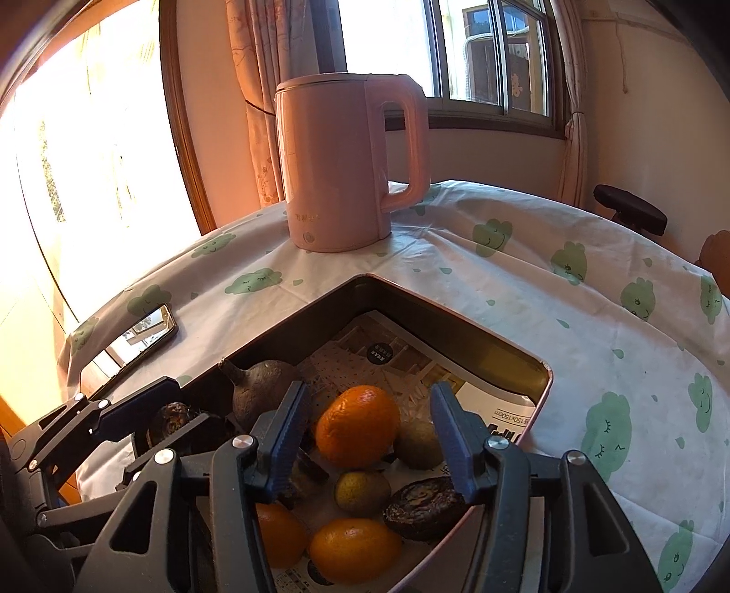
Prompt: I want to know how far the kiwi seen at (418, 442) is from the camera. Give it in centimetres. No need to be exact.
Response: Looks like 13 cm.

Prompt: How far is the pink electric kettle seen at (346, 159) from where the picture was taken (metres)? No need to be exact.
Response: Approximately 0.27 m.

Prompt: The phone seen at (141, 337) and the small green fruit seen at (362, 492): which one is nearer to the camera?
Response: The closer one is the small green fruit.

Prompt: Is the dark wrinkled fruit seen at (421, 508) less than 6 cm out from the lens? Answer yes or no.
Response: no

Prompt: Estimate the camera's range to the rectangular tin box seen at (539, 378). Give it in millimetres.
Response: Looks like 129 mm.

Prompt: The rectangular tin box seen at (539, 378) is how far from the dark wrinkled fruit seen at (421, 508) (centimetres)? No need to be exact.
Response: I'd say 9 cm.

